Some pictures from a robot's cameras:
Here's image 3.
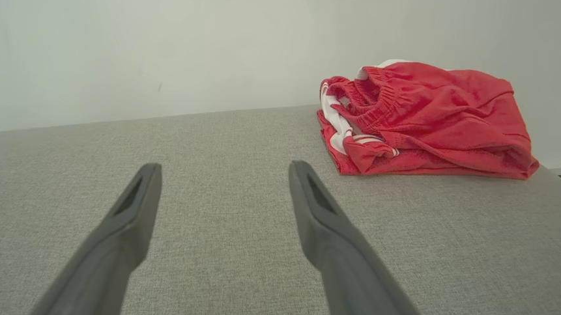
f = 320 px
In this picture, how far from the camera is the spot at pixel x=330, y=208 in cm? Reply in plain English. The spot at pixel x=330, y=208 sits about 9.3 cm away.
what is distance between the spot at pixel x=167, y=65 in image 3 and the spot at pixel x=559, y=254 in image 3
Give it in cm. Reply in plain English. Around 62.5 cm, point to point.
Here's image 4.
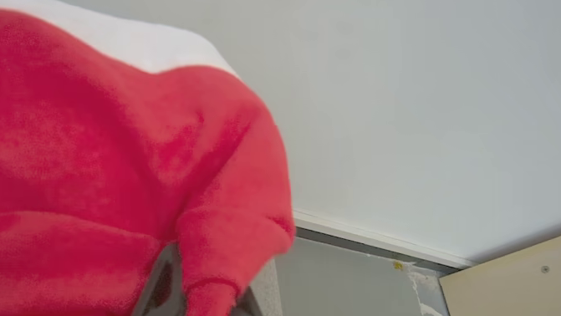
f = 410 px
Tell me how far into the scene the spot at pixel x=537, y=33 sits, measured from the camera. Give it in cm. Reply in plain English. Approximately 48.6 cm.
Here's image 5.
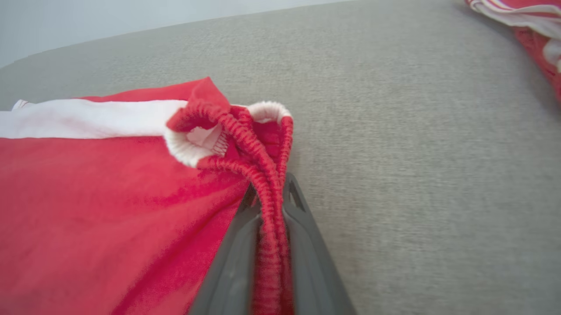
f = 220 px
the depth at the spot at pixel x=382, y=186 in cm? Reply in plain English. Looks like 12.2 cm.
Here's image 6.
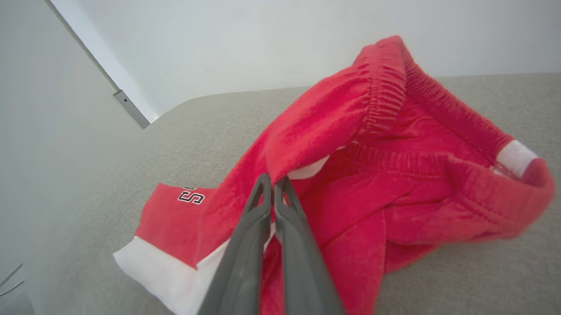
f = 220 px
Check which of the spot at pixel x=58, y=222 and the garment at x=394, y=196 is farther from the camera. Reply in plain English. The spot at pixel x=58, y=222 is farther.
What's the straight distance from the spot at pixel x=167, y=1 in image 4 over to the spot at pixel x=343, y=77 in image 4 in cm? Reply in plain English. Just about 20.0 cm.
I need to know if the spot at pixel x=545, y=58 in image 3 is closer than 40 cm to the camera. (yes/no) no
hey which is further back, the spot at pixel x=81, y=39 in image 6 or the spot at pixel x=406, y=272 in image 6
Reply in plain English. The spot at pixel x=81, y=39 in image 6 is further.
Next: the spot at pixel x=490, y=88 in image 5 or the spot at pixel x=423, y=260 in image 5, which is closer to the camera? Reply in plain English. The spot at pixel x=423, y=260 in image 5, I think.
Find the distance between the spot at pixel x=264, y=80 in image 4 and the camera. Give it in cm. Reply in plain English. The depth is 46.9 cm.
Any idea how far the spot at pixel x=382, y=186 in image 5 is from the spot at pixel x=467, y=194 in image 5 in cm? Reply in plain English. Just about 4.3 cm.
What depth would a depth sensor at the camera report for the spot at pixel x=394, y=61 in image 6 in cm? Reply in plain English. Approximately 12.3 cm.
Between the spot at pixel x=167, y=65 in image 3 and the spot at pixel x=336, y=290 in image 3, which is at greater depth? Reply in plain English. Probably the spot at pixel x=167, y=65 in image 3.
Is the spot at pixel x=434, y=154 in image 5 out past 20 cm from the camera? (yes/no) no
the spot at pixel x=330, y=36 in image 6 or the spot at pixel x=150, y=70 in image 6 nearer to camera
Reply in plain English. That's the spot at pixel x=330, y=36 in image 6.
